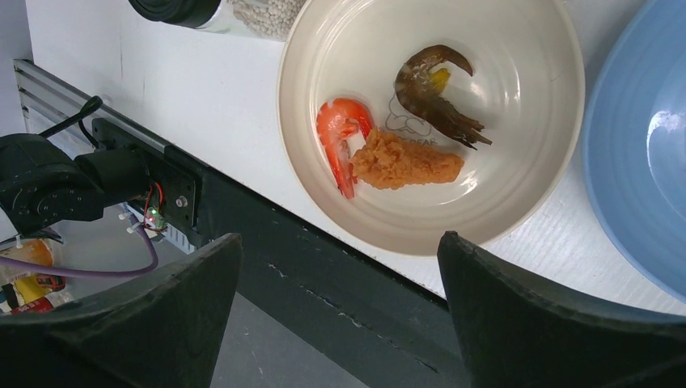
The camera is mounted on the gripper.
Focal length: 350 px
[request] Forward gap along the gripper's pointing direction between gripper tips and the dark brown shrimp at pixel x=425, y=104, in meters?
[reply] It's 0.109m.
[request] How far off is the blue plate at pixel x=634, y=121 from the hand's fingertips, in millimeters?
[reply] roughly 166mm
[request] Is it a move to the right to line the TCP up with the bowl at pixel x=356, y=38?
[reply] Yes
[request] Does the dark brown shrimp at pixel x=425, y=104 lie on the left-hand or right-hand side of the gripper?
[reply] Right, no doubt.
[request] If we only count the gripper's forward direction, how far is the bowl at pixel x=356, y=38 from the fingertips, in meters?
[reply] 0.160m ahead.
